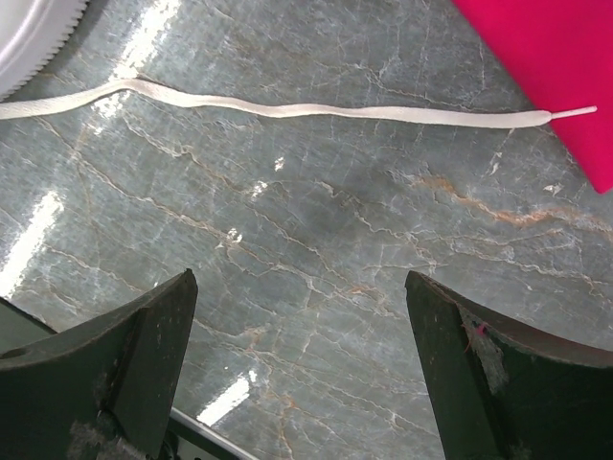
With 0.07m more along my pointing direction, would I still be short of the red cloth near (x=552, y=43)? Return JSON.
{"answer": true}

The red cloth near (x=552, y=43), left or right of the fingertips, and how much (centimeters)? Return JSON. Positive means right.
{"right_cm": 12.1}

